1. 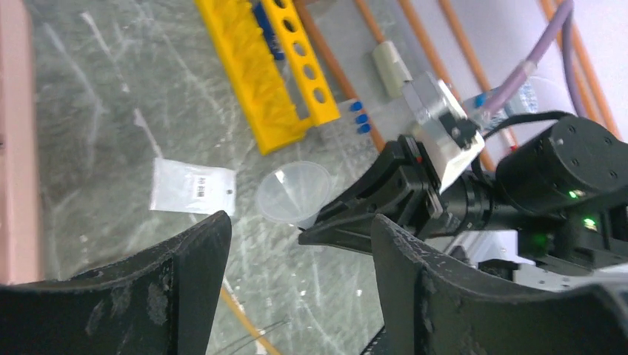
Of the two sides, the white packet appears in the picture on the left.
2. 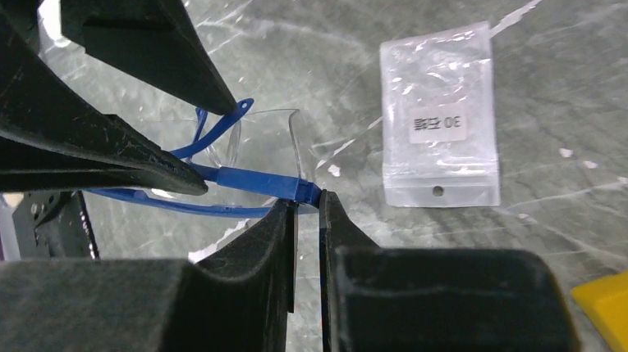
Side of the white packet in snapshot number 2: right.
